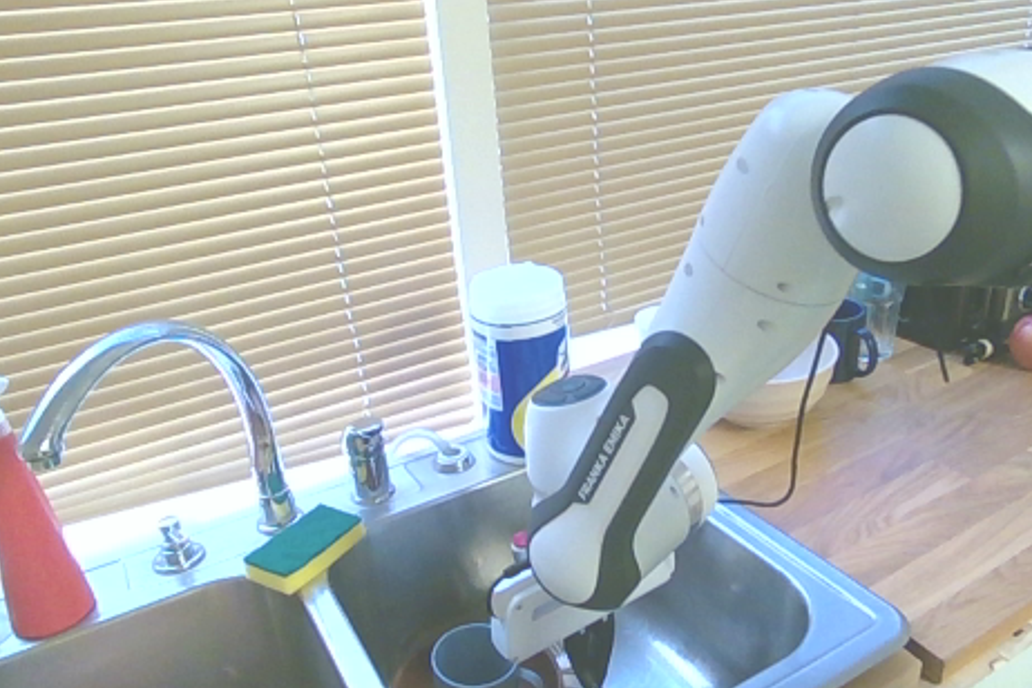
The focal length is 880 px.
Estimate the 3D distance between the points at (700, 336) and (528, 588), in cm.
34.7
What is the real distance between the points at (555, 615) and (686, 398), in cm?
34.9
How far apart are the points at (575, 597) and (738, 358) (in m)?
0.23
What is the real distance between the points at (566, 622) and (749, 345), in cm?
39.7
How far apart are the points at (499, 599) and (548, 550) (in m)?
0.17
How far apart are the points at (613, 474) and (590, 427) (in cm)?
13.0
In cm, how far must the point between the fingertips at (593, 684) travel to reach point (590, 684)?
2.0
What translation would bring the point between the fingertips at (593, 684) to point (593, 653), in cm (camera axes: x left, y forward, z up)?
0.1, -3.0, 4.3
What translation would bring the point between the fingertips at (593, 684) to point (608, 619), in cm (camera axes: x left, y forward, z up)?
-1.5, -3.1, 7.7
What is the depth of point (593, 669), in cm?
87.8
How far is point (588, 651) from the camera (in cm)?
86.6
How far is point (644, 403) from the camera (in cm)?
57.9
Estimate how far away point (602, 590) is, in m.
0.64
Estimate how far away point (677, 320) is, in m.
0.57
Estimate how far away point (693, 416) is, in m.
0.56
